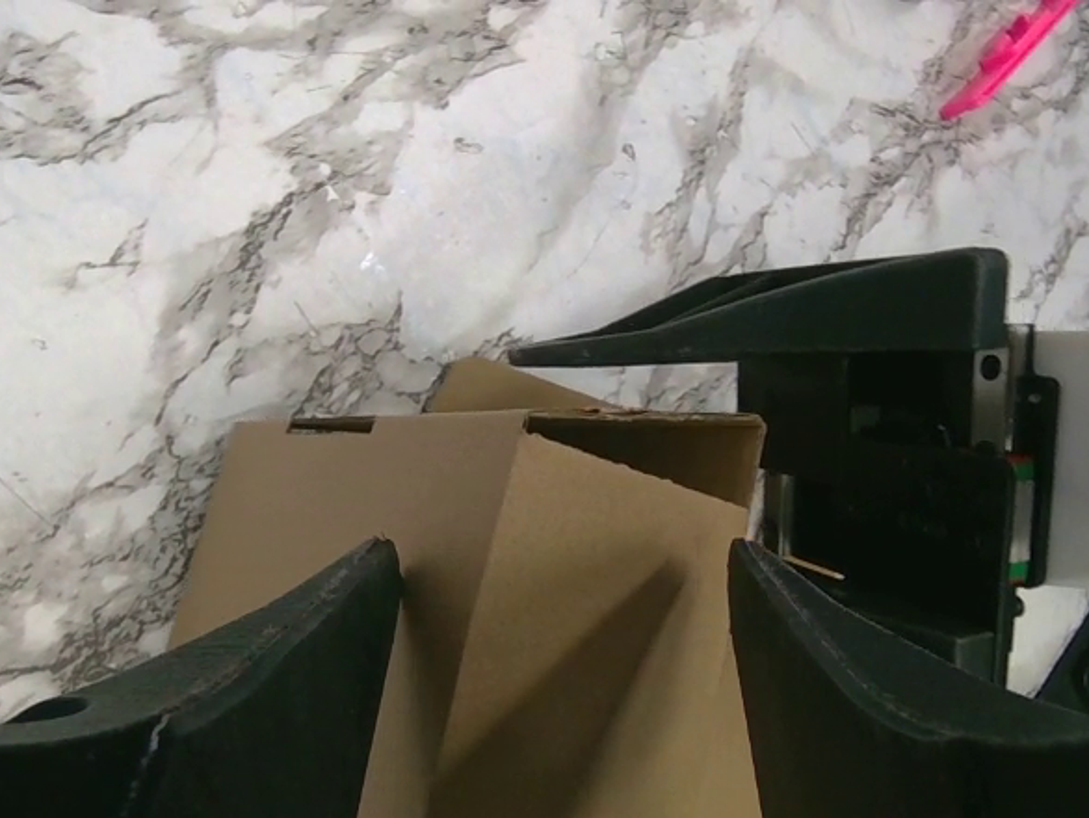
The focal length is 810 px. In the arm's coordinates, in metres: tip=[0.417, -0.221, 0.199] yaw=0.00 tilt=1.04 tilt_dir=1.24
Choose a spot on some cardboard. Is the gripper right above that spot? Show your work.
Cardboard: at (562, 779)
Where the gripper would land: (561, 557)
Gap right in the picture ≈ 0.000 m
Gap up in the picture ≈ -0.040 m
Picture right, in the arm's axes = (cos(yaw), sin(yaw)) = (cos(0.00), sin(0.00)) = (1.000, 0.000)
Picture up, in the arm's axes = (-sin(yaw), cos(yaw)) = (0.000, 1.000)
Move = gap right * picture right + gap up * picture up = 0.000 * (1.000, 0.000) + (-0.040) * (0.000, 1.000) = (0.000, -0.040) m
New position = tip + move = (0.417, -0.221) + (0.000, -0.040) = (0.417, -0.261) m
Distance to move = sqrt(0.000^2 + (-0.040)^2) = 0.040 m
Lined up (within 0.02 m)? 0.040 >= 0.02, so no
